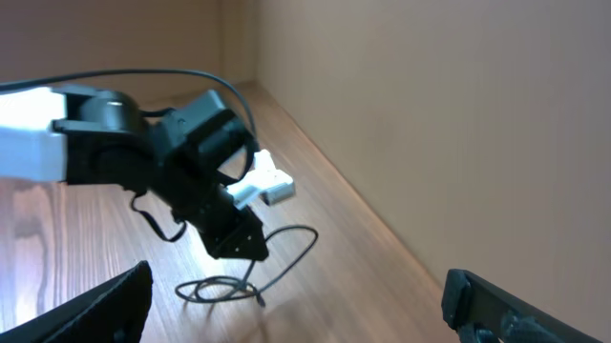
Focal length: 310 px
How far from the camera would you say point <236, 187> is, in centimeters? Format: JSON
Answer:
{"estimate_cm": 36.6}
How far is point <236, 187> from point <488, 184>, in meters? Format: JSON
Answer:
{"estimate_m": 0.352}
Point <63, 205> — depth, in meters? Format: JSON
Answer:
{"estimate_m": 0.615}
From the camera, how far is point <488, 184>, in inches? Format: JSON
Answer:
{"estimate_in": 17.3}
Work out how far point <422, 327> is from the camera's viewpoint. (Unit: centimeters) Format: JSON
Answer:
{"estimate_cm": 54.3}
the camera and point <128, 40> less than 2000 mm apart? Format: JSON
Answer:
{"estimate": true}
